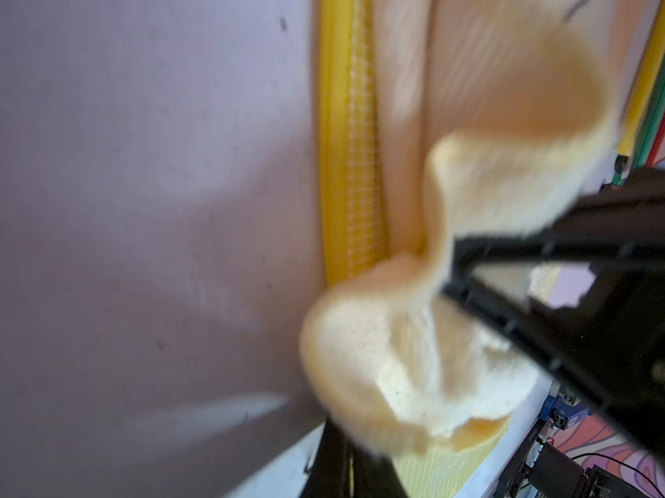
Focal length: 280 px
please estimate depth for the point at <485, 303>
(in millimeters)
83 millimetres
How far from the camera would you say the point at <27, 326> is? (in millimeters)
43 millimetres
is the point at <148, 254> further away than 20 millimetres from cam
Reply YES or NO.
YES
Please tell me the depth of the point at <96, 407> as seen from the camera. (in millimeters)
52 millimetres
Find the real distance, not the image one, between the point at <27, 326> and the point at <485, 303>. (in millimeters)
100 millimetres
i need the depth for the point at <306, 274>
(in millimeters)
71 millimetres
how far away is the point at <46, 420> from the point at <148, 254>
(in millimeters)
30 millimetres
